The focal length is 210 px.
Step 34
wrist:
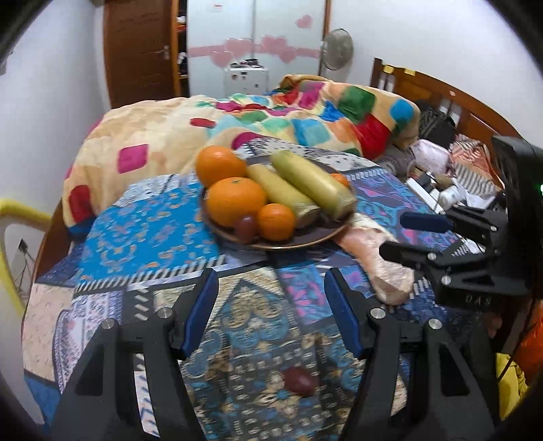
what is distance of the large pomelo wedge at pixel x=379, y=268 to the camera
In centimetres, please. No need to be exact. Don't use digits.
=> seventeen centimetres
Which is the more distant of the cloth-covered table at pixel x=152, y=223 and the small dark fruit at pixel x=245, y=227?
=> the cloth-covered table
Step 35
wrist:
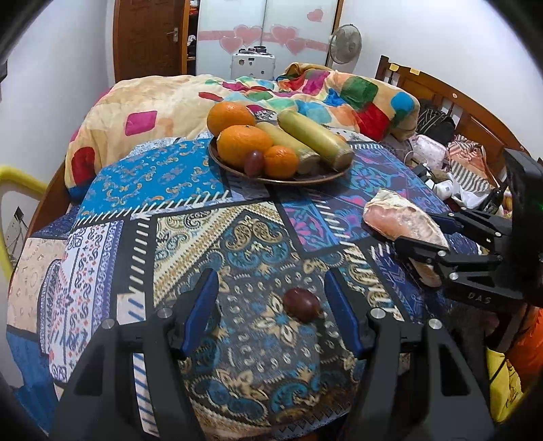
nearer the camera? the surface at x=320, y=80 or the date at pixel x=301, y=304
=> the date at pixel x=301, y=304
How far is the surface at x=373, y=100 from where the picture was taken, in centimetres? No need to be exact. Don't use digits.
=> sixty centimetres
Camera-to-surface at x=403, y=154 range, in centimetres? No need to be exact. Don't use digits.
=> seventy centimetres
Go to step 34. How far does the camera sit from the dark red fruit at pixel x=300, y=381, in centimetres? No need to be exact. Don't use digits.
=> eleven centimetres
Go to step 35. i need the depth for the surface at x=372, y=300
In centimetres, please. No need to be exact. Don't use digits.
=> fourteen centimetres
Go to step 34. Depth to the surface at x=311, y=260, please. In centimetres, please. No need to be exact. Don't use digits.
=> twenty centimetres
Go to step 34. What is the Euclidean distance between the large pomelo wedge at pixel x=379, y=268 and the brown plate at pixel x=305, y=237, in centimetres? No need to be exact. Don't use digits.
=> eight centimetres
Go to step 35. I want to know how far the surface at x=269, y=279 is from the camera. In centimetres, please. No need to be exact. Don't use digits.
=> fifteen centimetres
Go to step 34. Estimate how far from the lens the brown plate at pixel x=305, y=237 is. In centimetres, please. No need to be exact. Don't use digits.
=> twenty-one centimetres
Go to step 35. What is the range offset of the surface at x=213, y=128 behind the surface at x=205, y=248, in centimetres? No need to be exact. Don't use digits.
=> eight centimetres
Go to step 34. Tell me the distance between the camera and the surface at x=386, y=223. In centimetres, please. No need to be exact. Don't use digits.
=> twenty-four centimetres
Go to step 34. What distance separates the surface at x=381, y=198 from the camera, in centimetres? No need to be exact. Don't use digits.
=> twenty-eight centimetres
